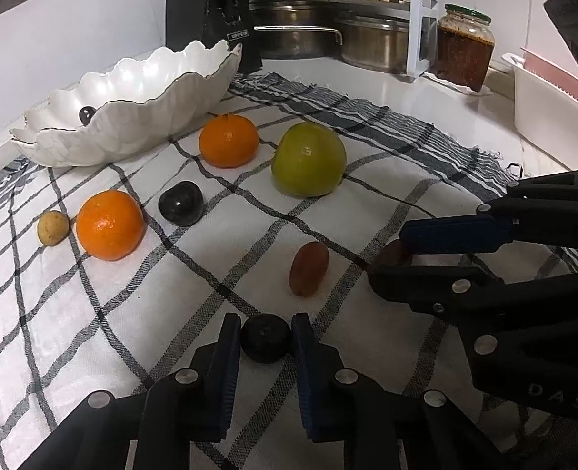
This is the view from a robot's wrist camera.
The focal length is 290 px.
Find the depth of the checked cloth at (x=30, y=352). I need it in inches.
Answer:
About 4.4 inches
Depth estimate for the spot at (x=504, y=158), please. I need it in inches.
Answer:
About 8.9 inches
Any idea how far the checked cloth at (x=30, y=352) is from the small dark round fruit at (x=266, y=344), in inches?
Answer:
About 5.7 inches
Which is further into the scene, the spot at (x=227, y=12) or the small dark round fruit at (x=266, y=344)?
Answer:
The spot at (x=227, y=12)
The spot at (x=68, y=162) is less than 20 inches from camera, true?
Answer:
Yes
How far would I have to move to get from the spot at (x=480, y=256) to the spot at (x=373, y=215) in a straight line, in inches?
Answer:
About 2.9 inches
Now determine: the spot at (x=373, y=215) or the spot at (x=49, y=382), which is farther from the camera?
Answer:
The spot at (x=373, y=215)
